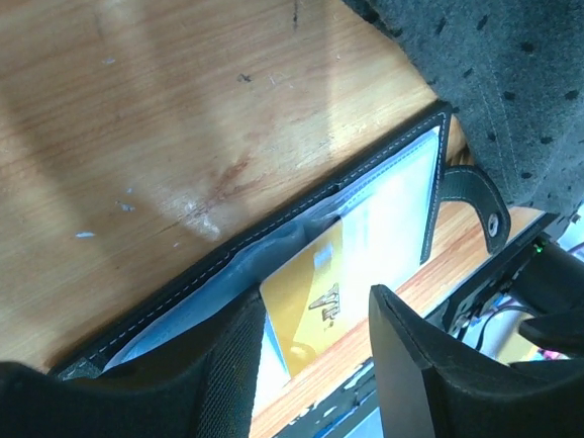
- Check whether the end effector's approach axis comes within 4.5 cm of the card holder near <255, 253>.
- Yes
